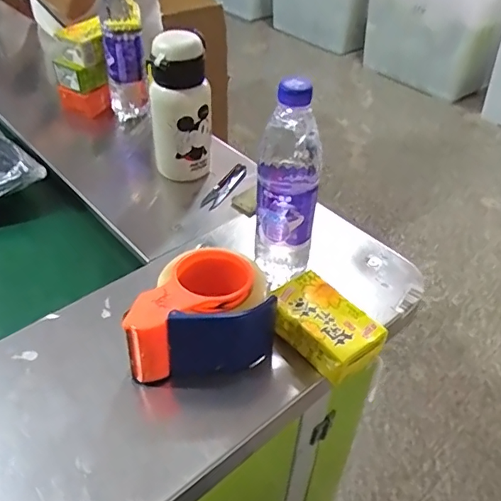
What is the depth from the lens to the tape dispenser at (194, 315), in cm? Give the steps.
Opposite edges: (123, 316), (274, 315)
Real span parallel to the image plane ~ 14.9 cm
Span in pixels = sqrt((274 - 123)**2 + (316 - 315)**2) = 151 px
Focal length ~ 510 px
Distance from the camera = focal length * real span / span in pixels = 510 * 14.9 / 151 = 50.3 cm
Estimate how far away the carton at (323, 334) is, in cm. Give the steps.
Opposite edges: (277, 289), (368, 363)
Real span parallel to the image plane ~ 11.6 cm
Span in pixels = sqrt((368 - 277)**2 + (363 - 289)**2) = 117 px
Distance from the camera = focal length * real span / span in pixels = 510 * 11.6 / 117 = 50.6 cm
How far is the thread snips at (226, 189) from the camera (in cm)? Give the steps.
Opposite edges: (243, 164), (202, 207)
Real span parallel to the image plane ~ 8.3 cm
Span in pixels = sqrt((243 - 202)**2 + (207 - 164)**2) = 59 px
Distance from the camera = focal length * real span / span in pixels = 510 * 8.3 / 59 = 71.7 cm
